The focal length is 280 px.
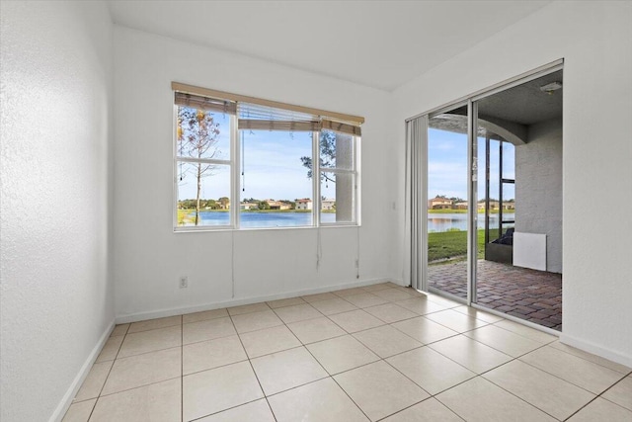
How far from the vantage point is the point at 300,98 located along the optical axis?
3.68m

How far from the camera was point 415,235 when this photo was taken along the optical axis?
157 inches

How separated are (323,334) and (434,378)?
99 centimetres

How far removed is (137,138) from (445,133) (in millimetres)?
3648

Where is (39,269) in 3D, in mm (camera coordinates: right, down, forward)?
(-1322, 278, 1344)

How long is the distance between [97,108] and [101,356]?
196 centimetres

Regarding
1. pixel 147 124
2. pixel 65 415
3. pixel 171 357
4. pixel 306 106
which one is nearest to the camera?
pixel 65 415

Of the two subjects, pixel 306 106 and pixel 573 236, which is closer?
pixel 573 236

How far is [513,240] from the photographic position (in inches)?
119

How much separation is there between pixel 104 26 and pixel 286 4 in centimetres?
160

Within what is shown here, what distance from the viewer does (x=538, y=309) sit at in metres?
2.93

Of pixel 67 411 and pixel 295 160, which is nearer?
pixel 67 411

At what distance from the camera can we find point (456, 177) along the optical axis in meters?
3.54

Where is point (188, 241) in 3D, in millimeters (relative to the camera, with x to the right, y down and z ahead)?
(-1400, 335, 3082)

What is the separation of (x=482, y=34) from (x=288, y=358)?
3620 mm

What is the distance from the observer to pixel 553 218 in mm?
2645

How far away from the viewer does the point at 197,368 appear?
2.03 m

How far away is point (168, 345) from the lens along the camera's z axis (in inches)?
93.3

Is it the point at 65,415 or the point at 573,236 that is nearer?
the point at 65,415

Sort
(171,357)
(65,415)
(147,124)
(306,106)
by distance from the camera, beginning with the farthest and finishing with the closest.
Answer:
1. (306,106)
2. (147,124)
3. (171,357)
4. (65,415)

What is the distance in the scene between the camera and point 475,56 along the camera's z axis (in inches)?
123

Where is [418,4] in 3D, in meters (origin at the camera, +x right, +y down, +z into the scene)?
(0.92, -1.85, 2.53)

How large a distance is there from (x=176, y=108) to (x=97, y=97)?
89cm
